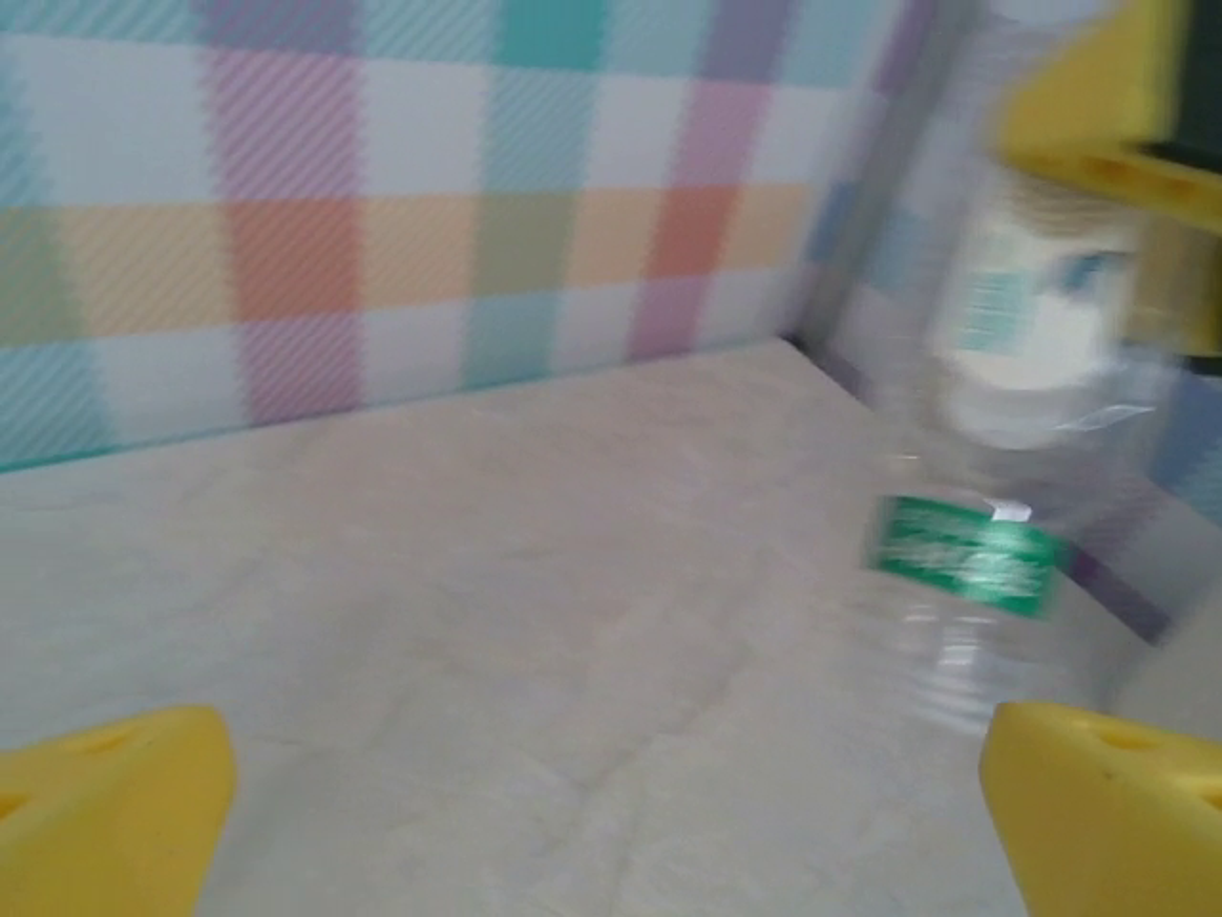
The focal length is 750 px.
- Teleop here, how wide is the green label so I can set the jaws?
- About 0.8 inches
- depth of the bottle
- About 6.3 inches
